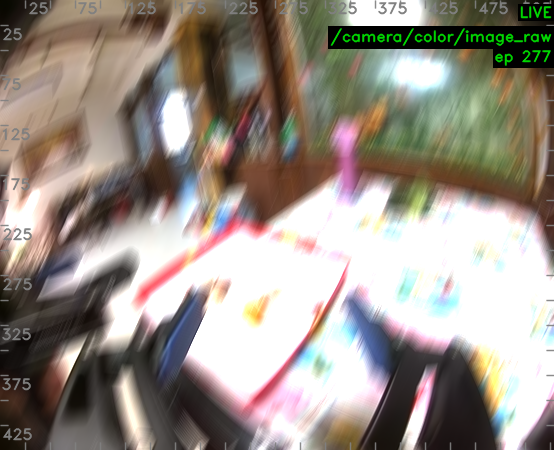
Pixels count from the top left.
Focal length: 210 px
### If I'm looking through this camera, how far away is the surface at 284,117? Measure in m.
1.56m

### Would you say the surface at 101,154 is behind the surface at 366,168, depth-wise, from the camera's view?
Yes

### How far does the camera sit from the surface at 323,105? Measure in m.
1.31m

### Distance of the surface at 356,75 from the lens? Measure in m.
1.04m

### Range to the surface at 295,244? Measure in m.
0.38m

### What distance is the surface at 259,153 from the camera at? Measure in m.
1.71m

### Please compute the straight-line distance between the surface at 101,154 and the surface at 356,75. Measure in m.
4.89m

